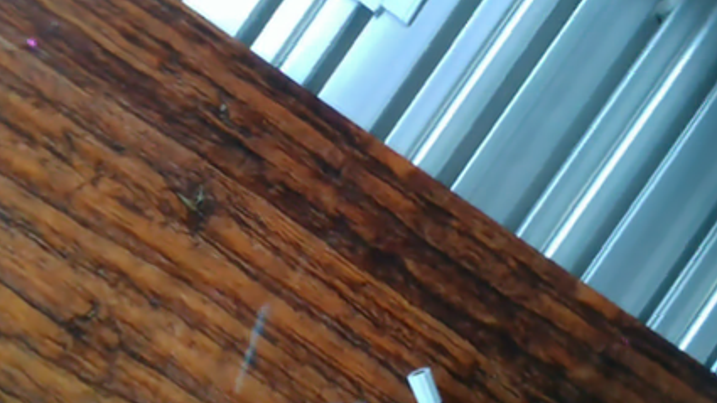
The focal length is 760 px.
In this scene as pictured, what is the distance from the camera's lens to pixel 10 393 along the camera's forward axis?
0.354 m

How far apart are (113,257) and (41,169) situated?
2.07 inches

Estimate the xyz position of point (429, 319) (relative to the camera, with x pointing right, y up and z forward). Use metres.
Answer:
(0.034, -0.056, 0.359)

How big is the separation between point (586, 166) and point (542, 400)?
113mm

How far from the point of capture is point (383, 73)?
1.185 ft

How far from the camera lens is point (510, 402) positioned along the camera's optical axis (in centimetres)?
35.9

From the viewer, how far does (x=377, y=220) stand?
1.177ft

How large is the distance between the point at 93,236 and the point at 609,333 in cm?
24.7

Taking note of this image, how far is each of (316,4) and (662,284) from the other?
21.1 centimetres

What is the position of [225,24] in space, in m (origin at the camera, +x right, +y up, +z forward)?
(-0.063, 0.083, 0.359)

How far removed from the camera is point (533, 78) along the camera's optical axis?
0.363m

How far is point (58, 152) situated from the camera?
0.355 metres

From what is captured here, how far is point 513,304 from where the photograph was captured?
0.360 meters

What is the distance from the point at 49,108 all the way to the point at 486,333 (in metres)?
0.229

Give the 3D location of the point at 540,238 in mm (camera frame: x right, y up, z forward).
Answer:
(87, -18, 362)

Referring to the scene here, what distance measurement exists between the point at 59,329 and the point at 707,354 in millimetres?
304

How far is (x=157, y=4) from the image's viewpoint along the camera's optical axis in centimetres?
35.8

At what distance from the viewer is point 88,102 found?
356 millimetres
